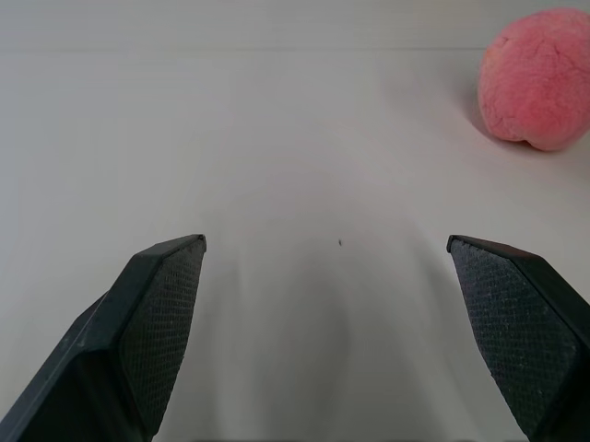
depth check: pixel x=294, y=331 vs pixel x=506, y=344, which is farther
pixel x=294, y=331
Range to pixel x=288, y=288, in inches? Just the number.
5.2
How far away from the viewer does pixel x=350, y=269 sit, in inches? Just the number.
5.5
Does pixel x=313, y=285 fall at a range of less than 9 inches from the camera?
Yes.
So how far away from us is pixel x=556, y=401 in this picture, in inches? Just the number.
2.3
